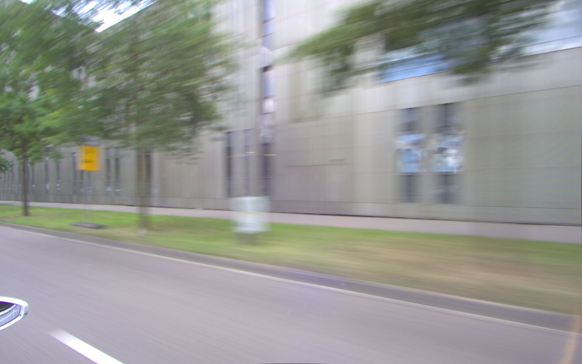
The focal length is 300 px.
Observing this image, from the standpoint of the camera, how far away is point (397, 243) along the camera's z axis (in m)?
7.55

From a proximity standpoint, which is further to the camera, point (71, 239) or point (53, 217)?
point (53, 217)

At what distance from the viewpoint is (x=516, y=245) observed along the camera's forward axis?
6.98 meters

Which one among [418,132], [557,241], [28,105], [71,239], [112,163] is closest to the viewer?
[557,241]

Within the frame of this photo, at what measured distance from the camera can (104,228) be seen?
1039cm

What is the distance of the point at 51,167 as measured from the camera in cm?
2999

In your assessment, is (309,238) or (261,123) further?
(261,123)

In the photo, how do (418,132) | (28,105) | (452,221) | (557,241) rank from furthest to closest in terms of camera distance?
(28,105) > (418,132) > (452,221) > (557,241)

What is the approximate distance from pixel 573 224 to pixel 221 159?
15.5 meters

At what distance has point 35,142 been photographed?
14.6 m

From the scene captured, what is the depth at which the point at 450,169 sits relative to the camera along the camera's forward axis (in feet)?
36.9

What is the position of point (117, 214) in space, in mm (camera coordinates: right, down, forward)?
(-9296, 1360, 15880)

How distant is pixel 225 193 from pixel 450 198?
37.9ft

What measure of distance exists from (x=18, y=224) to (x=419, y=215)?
634 inches

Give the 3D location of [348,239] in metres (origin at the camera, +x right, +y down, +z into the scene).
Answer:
(1.55, 1.36, 8.15)

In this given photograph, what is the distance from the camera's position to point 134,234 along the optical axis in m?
8.81

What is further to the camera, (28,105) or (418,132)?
(28,105)

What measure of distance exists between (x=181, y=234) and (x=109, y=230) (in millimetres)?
2828

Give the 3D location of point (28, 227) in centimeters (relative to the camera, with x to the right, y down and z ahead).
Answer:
(-1018, 148, 1151)

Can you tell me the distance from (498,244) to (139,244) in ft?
25.4

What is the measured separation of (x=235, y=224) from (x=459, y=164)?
8583 millimetres

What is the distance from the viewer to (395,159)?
12205 millimetres

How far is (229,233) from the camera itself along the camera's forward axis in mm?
9472
